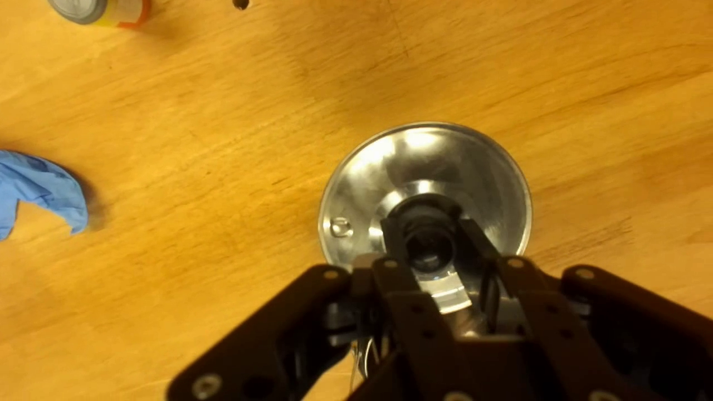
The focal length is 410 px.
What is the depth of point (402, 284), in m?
0.115
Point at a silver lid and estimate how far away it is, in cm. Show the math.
Location: (426, 157)
Edges: (321, 200), (526, 183)
Size in pixels = √((526 - 321)² + (200 - 183)²) = 206 px
Physical size ≈ 8.9 cm
Depth = focal length · physical size / size in pixels = 410 · 8.9 / 206 = 17.7 cm
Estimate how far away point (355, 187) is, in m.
0.179
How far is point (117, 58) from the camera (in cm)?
25.1
